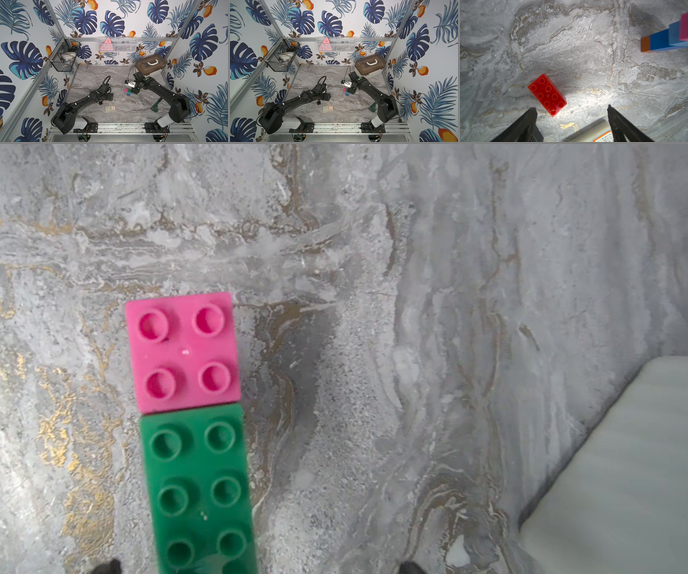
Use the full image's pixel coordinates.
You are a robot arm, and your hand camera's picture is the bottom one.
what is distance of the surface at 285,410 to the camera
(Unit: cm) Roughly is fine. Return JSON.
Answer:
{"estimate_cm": 22}
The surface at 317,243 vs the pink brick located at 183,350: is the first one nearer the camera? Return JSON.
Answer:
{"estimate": false}
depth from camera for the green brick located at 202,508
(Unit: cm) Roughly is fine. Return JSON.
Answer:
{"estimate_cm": 11}
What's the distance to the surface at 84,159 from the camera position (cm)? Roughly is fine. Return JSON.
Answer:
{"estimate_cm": 17}
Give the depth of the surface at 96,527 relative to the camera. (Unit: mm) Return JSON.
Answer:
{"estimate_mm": 178}
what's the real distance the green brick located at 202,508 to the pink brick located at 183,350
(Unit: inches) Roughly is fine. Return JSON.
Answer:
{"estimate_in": 2}
